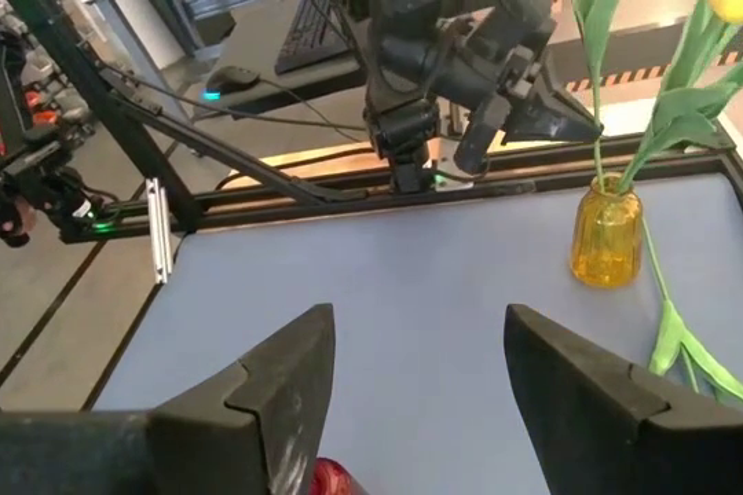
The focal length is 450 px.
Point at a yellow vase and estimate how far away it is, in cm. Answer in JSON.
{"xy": [608, 234], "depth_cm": 40.9}
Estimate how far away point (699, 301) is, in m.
0.411
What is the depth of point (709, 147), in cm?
51.9
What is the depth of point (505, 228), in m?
0.541
